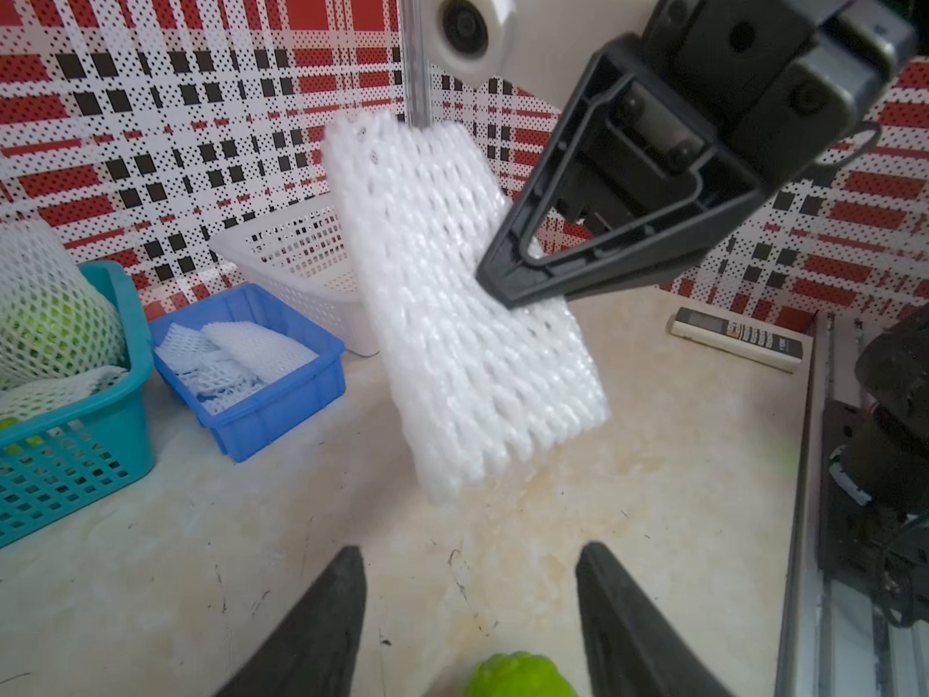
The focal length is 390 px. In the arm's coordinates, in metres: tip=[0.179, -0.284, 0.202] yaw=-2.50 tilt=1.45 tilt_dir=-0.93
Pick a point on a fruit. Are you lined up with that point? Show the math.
Fruit: at (519, 674)
Where the gripper would land if lowered vertically: below the image
Offset right in the image: about 0.023 m
Offset up in the image: about 0.023 m
Image right, in the arm's axes = (cos(yaw), sin(yaw)) = (cos(-2.50), sin(-2.50)) = (-0.801, -0.598)
Image up, in the arm's axes = (-sin(yaw), cos(yaw)) = (0.598, -0.801)
Move = offset right * image right + offset up * image up = 0.023 * (-0.801, -0.598) + 0.023 * (0.598, -0.801) = (-0.005, -0.032) m
Target = tip + move = (0.179, -0.284) + (-0.005, -0.032) = (0.174, -0.316) m
Length of the move = sqrt((-0.005)^2 + (-0.032)^2) = 0.032 m
Lined up (within 0.02 m)? 0.032 >= 0.02, so no
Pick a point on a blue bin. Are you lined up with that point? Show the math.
Blue bin: at (252, 422)
Where the gripper would land if lowered vertically: below the image
Offset right in the image: about -0.193 m
Offset up in the image: about 0.199 m
Image right, in the arm's axes = (cos(yaw), sin(yaw)) = (cos(-2.50), sin(-2.50)) = (-0.801, -0.598)
Image up, in the arm's axes = (-sin(yaw), cos(yaw)) = (0.598, -0.801)
Move = offset right * image right + offset up * image up = -0.193 * (-0.801, -0.598) + 0.199 * (0.598, -0.801) = (0.274, -0.044) m
Target = tip + move = (0.179, -0.284) + (0.274, -0.044) = (0.453, -0.328) m
Length of the move = sqrt(0.274^2 + (-0.044)^2) = 0.278 m
Lined up (within 0.02 m)? 0.278 >= 0.02, so no
